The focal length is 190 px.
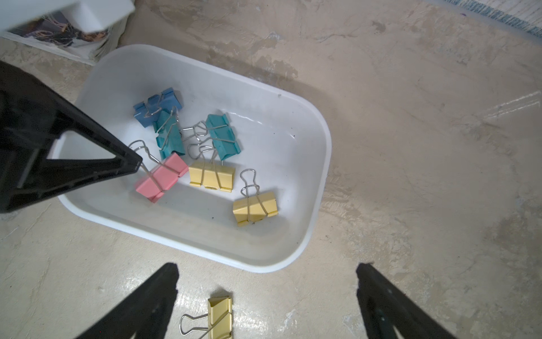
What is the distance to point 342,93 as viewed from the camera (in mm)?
274

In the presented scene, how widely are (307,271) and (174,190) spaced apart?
19.1 centimetres

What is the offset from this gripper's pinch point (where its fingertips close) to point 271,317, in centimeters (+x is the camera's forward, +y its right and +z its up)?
(13.3, 0.4, -11.6)

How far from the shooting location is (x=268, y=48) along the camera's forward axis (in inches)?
10.84

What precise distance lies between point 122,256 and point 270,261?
7.20 inches

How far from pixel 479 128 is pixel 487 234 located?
0.466 feet

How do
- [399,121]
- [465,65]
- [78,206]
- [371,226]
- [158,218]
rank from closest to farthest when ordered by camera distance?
[78,206] < [158,218] < [371,226] < [399,121] < [465,65]

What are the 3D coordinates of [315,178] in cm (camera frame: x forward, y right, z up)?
(20.3, 5.0, -1.0)

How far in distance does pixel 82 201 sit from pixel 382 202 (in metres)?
0.337

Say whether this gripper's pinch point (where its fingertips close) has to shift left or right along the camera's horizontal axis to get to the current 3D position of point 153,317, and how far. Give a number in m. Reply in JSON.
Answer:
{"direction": "left", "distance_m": 0.049}

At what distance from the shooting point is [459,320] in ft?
0.793

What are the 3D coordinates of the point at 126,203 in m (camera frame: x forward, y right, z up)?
(0.223, -0.166, -0.039)

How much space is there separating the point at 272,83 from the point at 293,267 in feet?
0.755

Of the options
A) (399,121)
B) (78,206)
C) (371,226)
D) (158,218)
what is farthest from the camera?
(399,121)

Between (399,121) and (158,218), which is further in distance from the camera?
(399,121)

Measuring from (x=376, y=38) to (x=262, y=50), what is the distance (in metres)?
0.177

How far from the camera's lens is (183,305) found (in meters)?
0.225

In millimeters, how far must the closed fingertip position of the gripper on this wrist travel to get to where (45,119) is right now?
148

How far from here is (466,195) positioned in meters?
0.266

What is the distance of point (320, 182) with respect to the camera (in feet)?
0.613

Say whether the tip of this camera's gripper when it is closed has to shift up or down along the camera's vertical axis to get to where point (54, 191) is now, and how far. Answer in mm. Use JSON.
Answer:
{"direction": "up", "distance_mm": 36}

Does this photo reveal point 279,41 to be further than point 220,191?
Yes

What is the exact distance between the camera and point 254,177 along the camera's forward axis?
0.245 meters

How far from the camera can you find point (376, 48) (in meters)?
0.288

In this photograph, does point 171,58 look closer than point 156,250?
Yes

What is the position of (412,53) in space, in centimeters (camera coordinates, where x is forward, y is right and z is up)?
(29.1, 22.1, 16.4)

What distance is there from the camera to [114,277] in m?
0.224
